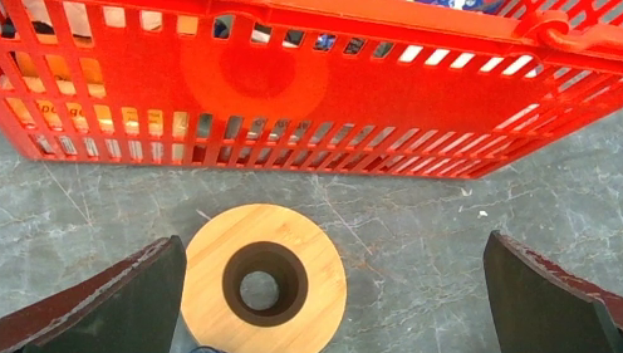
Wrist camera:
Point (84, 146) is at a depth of 37 cm.
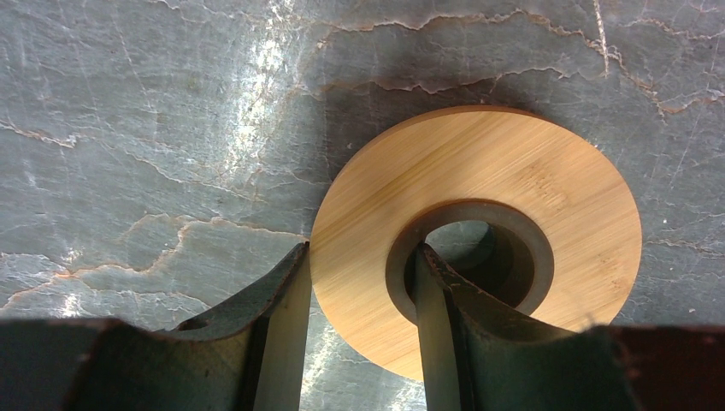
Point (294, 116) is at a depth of 14 cm.
